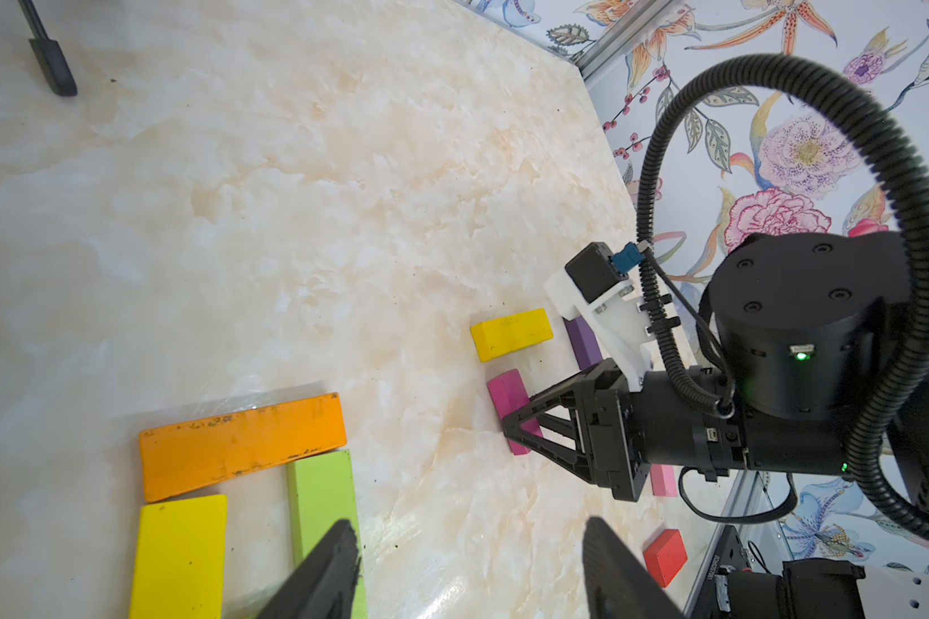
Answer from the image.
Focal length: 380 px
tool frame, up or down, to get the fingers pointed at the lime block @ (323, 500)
The gripper should go down.
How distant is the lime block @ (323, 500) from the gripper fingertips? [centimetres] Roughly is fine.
Looks like 13 centimetres.
